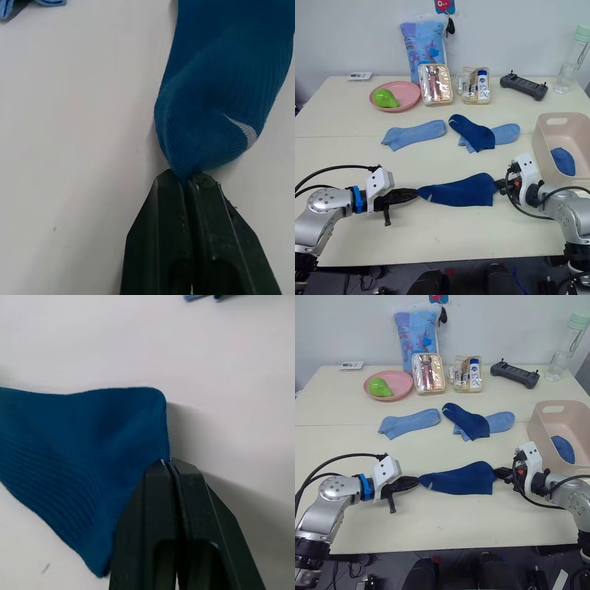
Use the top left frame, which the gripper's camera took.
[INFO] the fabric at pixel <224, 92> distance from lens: 11.8 centimetres
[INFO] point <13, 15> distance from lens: 22.8 centimetres
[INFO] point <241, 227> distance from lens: 6.5 centimetres
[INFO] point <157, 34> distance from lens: 18.4 centimetres
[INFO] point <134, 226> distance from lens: 6.8 centimetres
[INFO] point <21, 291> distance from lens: 10.2 centimetres
